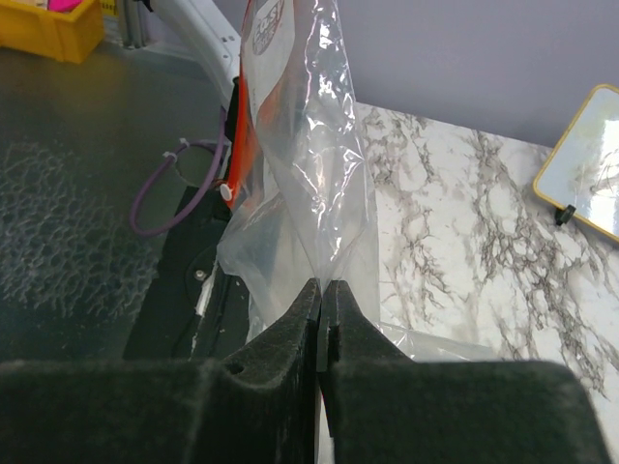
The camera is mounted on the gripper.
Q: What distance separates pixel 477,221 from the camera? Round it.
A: 25 in
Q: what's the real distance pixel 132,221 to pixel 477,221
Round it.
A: 19 in
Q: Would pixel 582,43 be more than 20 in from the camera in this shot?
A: yep
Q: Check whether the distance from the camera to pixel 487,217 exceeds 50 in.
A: nope
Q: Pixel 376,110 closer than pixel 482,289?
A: nope
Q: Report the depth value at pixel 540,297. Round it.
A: 22 in
